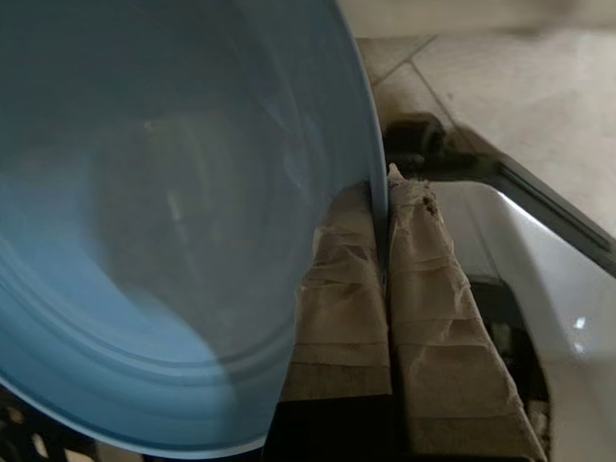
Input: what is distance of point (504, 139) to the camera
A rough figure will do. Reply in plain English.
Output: 62 centimeters from the camera.
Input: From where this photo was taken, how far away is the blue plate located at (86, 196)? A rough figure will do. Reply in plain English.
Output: Looks like 19 centimeters.
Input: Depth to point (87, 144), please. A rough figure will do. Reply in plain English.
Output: That's 19 centimeters.
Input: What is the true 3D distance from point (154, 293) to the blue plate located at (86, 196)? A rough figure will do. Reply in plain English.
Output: The distance is about 4 centimeters.
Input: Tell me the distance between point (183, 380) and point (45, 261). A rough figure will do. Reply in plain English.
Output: Somewhere around 7 centimeters.
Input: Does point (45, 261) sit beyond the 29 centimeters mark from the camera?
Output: no
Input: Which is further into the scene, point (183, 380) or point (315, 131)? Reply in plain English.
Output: It would be point (183, 380).
